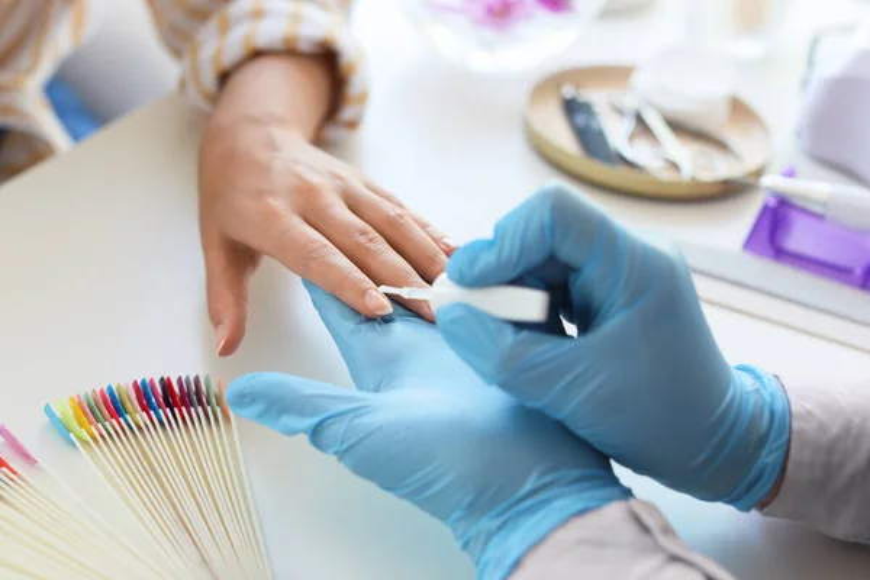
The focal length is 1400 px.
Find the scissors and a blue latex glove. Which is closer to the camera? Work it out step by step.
Scissors: at (657, 131), depth ≈ 93.7 cm
Blue latex glove: at (435, 437), depth ≈ 63.5 cm
Compare the depths: 63.5 < 93.7
Closer: blue latex glove
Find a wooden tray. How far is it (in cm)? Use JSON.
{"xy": [630, 177], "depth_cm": 88.5}
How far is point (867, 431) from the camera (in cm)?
66.7
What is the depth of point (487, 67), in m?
1.046
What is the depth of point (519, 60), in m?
1.034
